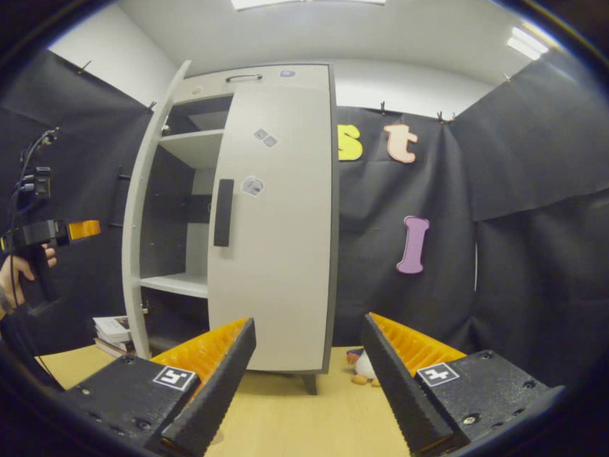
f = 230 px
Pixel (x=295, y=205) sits 49.0 cm from the camera.
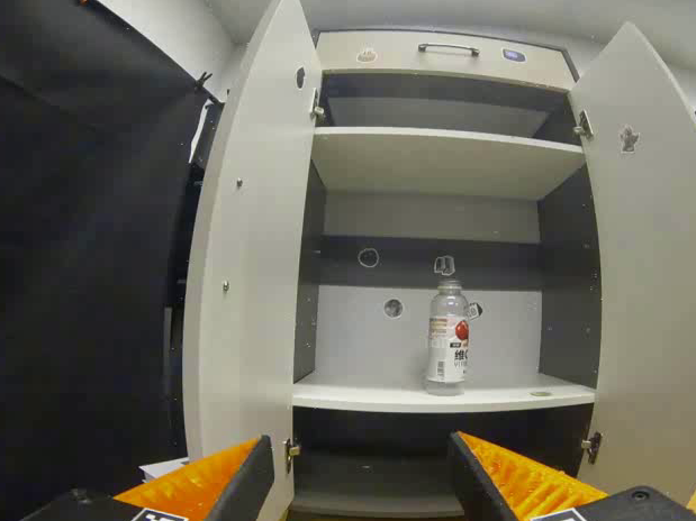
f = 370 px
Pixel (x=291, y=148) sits 42.5 cm from the camera.
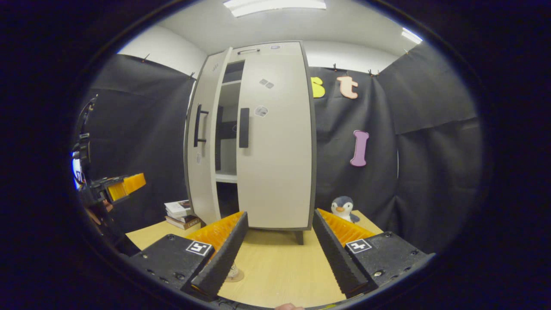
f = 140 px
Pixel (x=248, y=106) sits 46.7 cm from the camera.
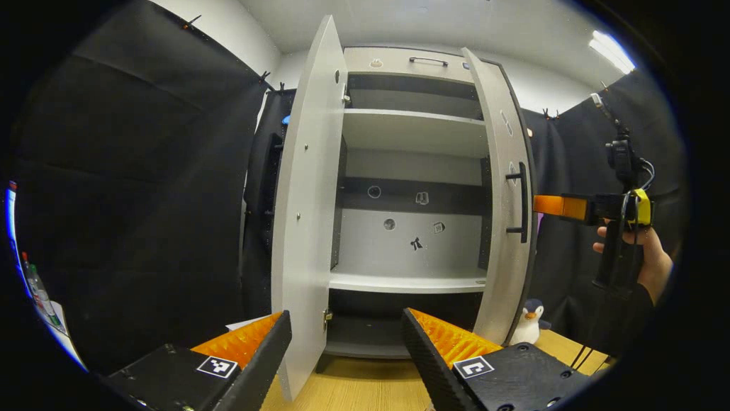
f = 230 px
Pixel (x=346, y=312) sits 69.3 cm from the camera.
